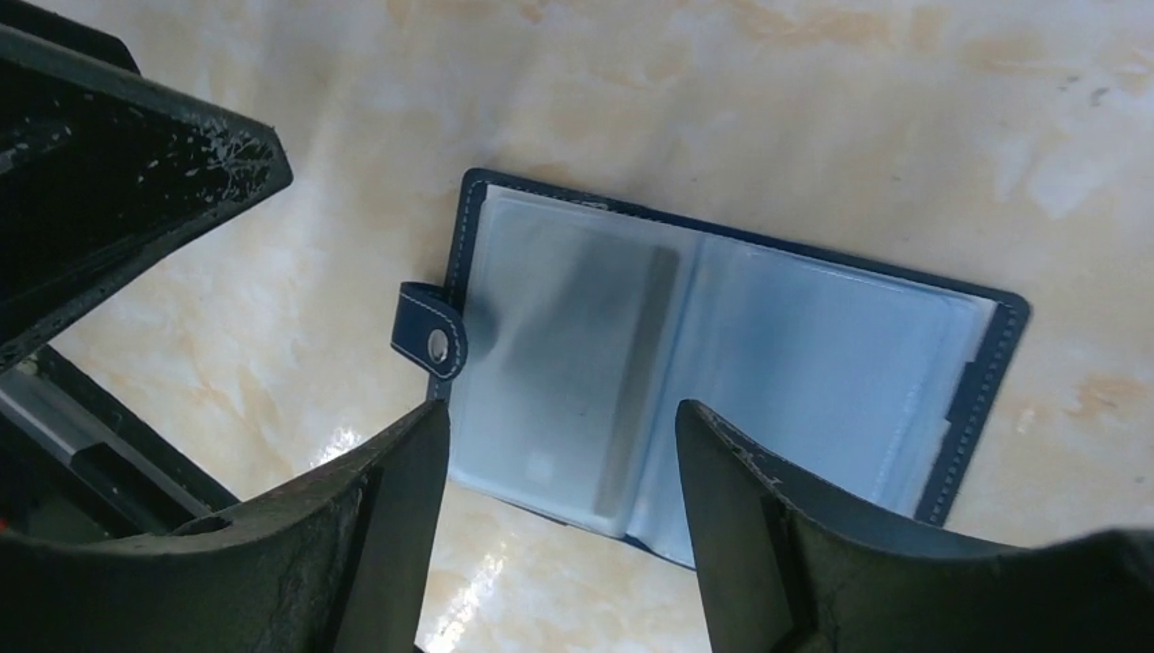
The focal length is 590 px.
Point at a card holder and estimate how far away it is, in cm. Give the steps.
Location: (614, 309)
Edges: (394, 322), (969, 457)
Apparent size = √((969 - 394)² + (457 - 322)²) = 591 px
Physical size ≈ 16.7 cm
Depth = focal length · physical size / apparent size = 590 · 16.7 / 591 = 16.7 cm
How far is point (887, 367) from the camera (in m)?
0.153
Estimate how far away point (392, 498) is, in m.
0.101
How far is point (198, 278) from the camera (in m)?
0.223
